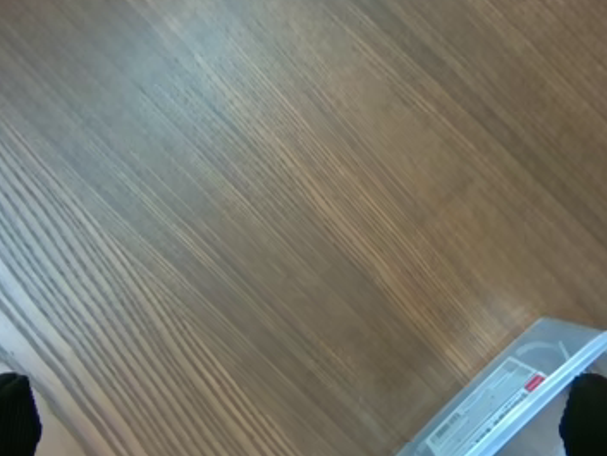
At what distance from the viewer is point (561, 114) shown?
0.40m

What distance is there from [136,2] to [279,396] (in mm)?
299

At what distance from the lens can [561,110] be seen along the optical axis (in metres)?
0.40

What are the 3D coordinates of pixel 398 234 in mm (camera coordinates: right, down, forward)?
(68, 5, 402)

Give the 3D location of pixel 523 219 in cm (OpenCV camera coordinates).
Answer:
(16.0, -0.6, 40.5)

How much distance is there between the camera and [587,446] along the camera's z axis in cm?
9.0

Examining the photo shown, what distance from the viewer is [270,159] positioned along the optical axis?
39.8 centimetres

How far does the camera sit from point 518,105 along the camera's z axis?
40.3cm

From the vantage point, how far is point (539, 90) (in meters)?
0.40

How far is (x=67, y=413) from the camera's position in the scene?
398 mm

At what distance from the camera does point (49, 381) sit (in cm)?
39.7

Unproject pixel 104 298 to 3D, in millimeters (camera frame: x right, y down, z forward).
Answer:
(-141, 49, 397)

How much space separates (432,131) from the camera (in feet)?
1.32

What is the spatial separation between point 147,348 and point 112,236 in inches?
3.25

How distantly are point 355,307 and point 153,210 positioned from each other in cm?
15.8

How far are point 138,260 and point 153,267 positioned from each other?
0.039ft

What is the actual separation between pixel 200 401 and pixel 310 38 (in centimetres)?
27.0

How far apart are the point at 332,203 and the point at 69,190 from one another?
18.7 centimetres
